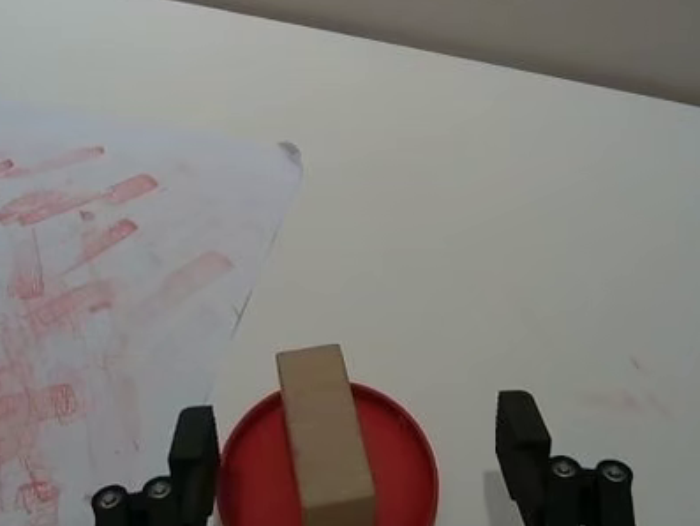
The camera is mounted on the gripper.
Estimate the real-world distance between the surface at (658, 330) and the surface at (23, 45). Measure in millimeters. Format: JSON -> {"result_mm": 332}
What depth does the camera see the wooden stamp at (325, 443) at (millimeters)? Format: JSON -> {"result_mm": 179}
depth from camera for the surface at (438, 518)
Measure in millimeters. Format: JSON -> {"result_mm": 205}
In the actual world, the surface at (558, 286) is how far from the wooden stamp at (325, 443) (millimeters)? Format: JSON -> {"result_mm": 129}
